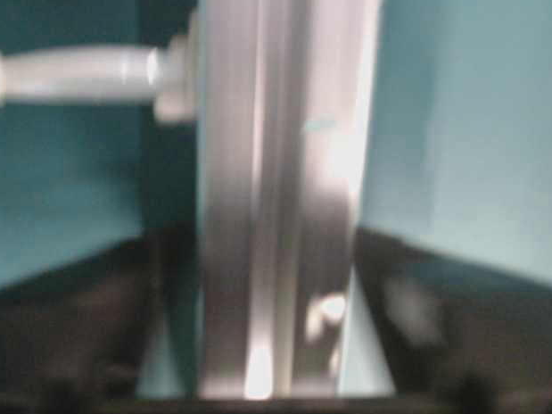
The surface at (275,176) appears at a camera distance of 119 mm.
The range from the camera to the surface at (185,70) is 123 mm.
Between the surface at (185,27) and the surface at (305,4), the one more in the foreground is the surface at (305,4).
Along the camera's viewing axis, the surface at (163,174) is 158 mm out.
